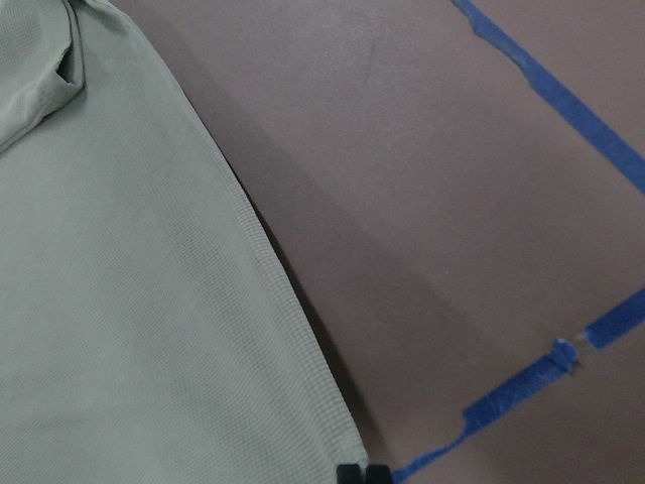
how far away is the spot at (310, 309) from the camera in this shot 23.3 centimetres
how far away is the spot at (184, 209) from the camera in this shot 26.1 centimetres
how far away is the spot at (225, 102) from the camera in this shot 27.7 centimetres
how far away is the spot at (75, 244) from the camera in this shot 28.2 centimetres
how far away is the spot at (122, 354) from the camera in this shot 25.0 centimetres
